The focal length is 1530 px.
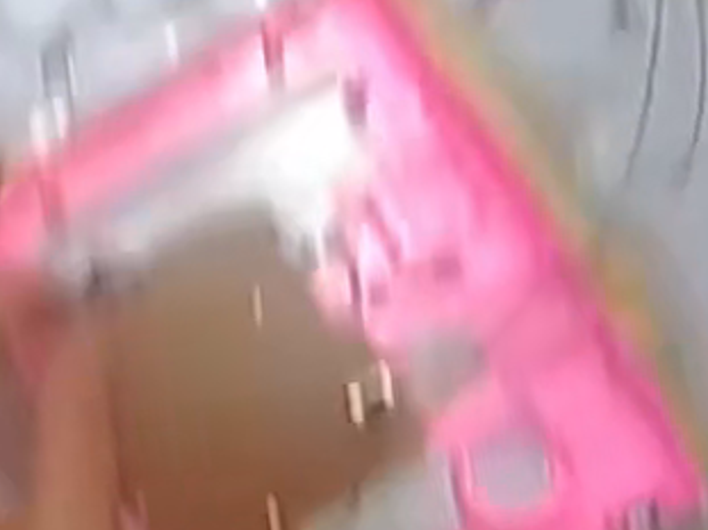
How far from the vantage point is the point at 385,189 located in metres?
0.399

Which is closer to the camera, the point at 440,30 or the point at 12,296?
the point at 12,296

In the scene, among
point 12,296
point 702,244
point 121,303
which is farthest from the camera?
point 702,244

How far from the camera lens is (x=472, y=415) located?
396 millimetres

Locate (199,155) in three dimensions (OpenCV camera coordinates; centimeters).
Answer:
(-4.0, -2.8, 39.5)

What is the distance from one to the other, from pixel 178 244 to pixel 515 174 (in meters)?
0.088

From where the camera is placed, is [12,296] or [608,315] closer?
[12,296]

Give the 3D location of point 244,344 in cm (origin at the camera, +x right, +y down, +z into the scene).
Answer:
(-2.8, 2.0, 38.8)

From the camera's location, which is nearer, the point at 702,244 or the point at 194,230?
the point at 194,230

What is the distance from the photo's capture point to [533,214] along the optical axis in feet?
1.302

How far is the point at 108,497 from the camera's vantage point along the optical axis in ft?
1.084

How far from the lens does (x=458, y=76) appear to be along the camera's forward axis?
401 mm

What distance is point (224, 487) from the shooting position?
384mm

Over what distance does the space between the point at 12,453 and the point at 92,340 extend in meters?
0.031

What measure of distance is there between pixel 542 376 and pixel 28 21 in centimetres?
16.8

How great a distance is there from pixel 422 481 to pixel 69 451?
4.25 inches

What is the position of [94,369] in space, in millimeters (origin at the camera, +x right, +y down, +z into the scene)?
(-56, 23, 329)

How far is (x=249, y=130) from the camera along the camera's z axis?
39.7cm

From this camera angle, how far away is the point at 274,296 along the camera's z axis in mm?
392

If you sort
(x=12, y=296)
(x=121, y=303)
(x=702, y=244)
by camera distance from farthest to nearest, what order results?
(x=702, y=244), (x=121, y=303), (x=12, y=296)

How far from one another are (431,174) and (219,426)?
0.279 ft

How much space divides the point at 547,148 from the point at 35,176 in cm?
13.2

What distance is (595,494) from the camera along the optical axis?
1.289 feet
